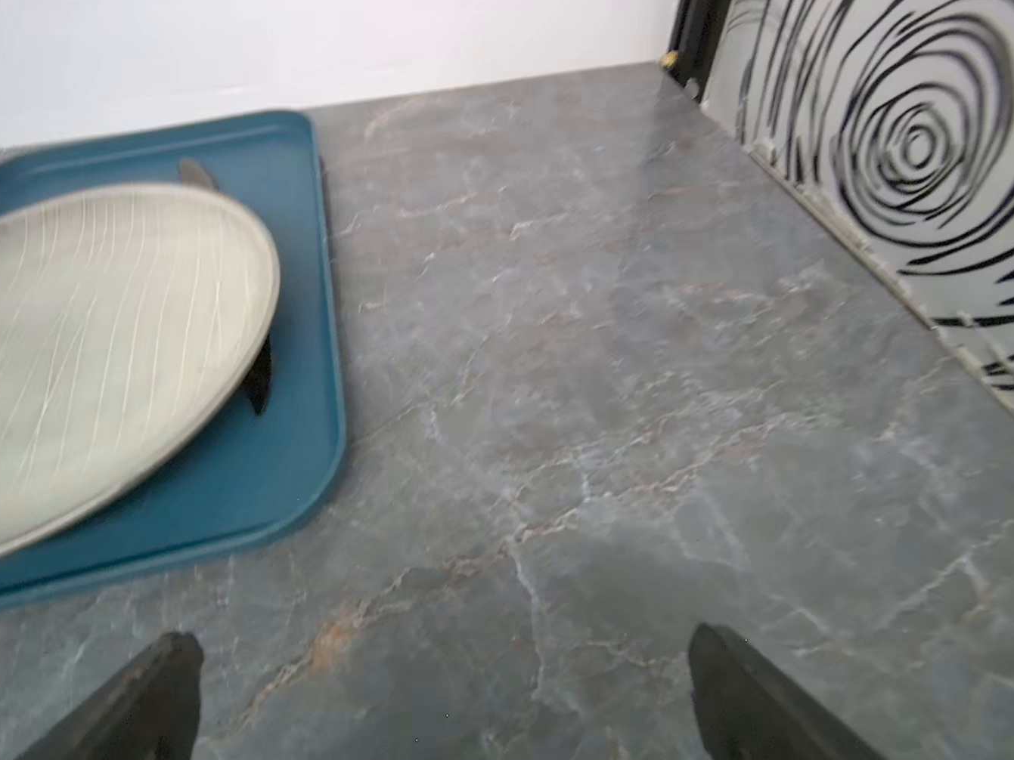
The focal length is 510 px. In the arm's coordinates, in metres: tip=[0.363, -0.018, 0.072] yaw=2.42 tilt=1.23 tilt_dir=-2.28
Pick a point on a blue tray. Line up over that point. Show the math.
Blue tray: pixel (246, 482)
Spot straight below the gripper: (454, 730)
Offset right in the image ≈ -0.076 m
Offset up in the image ≈ 0.071 m
Image right, in the arm's axes = (cos(yaw), sin(yaw)) = (cos(2.42), sin(2.42)) = (-0.751, 0.661)
Image up, in the arm's axes = (-sin(yaw), cos(yaw)) = (-0.661, -0.751)
Move = offset right × image right + offset up × image up = -0.076 × (-0.751, 0.661) + 0.071 × (-0.661, -0.751) = (0.010, -0.104) m
Target = tip + move = (0.363, -0.018) + (0.010, -0.104) = (0.373, -0.122) m
Length of the move = √(0.010² + (-0.104)²) = 0.104 m
Lined up before the move (within 0.02 m)? 0.104 ≥ 0.02, so no
